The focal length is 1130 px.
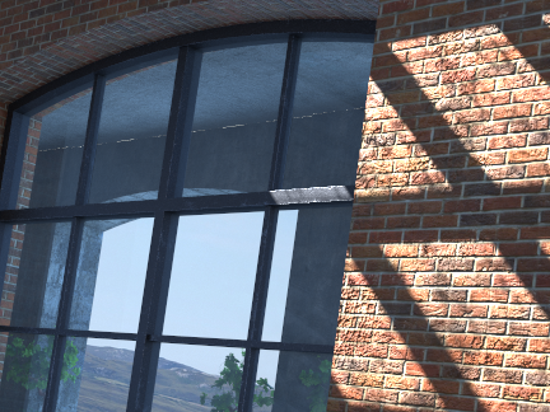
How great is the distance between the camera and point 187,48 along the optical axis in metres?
7.13

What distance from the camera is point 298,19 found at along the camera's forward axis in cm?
653

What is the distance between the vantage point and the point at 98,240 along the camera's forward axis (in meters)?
7.37

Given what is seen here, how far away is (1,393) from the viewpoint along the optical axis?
7676 mm

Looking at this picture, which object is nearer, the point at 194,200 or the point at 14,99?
the point at 194,200

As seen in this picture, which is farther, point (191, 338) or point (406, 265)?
point (191, 338)

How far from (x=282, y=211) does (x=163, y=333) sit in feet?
3.57

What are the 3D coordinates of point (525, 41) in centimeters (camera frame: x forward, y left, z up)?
(505, -105, 69)

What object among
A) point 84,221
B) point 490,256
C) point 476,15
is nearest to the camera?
point 490,256

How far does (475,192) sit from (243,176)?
6.31 feet

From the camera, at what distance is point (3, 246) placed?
807 centimetres

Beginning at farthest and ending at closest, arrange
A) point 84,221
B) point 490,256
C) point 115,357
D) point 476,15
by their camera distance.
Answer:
point 84,221 → point 115,357 → point 476,15 → point 490,256

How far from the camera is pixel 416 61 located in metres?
5.40

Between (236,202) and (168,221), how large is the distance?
23.9 inches

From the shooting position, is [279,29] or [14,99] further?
[14,99]

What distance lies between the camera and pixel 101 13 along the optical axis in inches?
282

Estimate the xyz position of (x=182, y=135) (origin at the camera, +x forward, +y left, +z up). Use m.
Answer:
(7.07, 0.58, 0.44)

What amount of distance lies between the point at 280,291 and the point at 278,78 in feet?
4.18

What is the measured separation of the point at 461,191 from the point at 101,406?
2.98 metres

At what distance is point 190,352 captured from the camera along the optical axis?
6574 millimetres

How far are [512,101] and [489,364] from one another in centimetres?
113

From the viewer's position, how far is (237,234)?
6.56 metres

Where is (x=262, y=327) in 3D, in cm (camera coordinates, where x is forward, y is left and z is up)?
(626, 7, -67)
